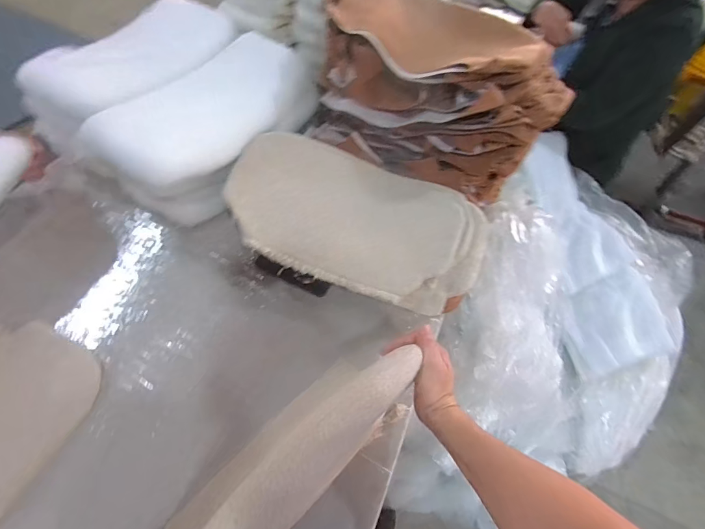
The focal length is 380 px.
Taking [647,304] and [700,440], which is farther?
[700,440]

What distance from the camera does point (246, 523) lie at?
1.218 ft

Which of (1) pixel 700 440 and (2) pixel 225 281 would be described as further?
(1) pixel 700 440

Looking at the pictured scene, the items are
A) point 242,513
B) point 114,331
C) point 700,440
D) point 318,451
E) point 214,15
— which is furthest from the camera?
point 700,440

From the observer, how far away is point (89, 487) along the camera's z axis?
55.2 cm

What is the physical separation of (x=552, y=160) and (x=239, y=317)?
3.343ft

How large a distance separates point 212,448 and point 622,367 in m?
0.963

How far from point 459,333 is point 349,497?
429 millimetres

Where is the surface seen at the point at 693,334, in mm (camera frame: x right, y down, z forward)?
(1423, 294, 1574)

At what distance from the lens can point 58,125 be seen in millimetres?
793

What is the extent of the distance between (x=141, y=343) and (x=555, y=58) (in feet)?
4.556

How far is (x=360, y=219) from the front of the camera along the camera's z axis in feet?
2.353

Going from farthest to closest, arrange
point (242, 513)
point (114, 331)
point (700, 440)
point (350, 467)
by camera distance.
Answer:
1. point (700, 440)
2. point (114, 331)
3. point (350, 467)
4. point (242, 513)

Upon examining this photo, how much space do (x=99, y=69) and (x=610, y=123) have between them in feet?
5.215

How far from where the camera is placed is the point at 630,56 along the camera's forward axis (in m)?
1.201

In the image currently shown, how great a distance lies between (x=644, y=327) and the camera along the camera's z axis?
0.957 metres

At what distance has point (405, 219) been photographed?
0.720 meters

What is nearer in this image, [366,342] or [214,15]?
[366,342]

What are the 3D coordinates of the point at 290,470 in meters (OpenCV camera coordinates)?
(-0.067, 0.220, 0.398)

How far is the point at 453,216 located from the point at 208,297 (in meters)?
0.494

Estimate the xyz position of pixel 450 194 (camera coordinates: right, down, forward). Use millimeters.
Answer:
(195, -138, 752)

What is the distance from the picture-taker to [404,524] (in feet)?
3.809

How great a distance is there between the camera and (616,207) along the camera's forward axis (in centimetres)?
122.7
